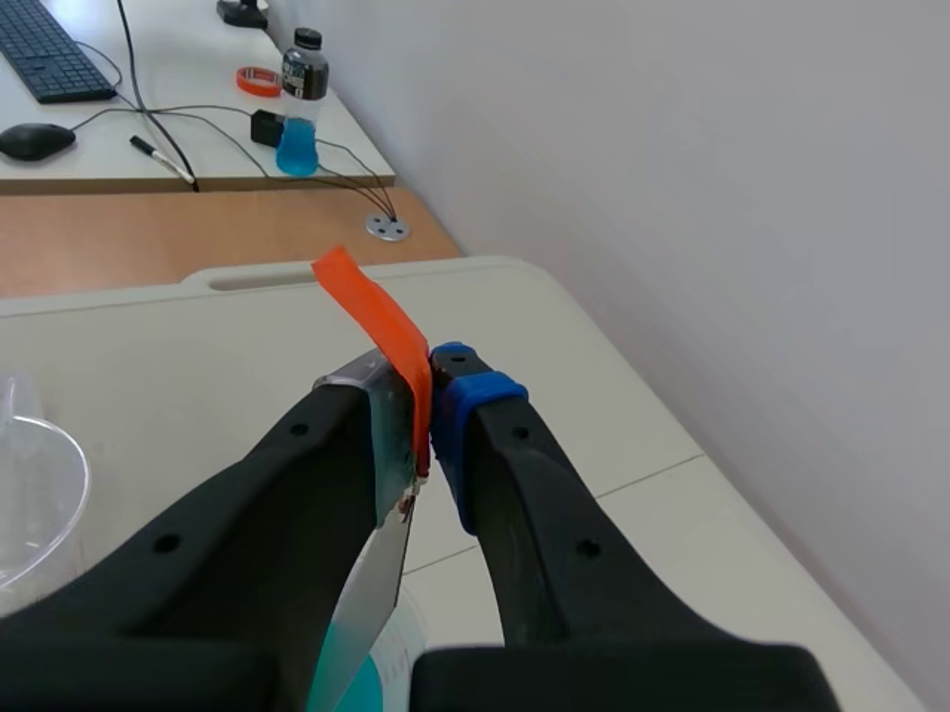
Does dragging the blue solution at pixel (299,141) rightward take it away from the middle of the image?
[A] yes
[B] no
[B] no
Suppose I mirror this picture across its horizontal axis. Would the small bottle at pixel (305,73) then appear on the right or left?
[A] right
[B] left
[B] left
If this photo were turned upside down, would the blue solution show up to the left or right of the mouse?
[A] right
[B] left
[B] left
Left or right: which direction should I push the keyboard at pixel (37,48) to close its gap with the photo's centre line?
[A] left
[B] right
[B] right
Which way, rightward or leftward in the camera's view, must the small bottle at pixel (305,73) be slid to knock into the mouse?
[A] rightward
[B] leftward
[B] leftward
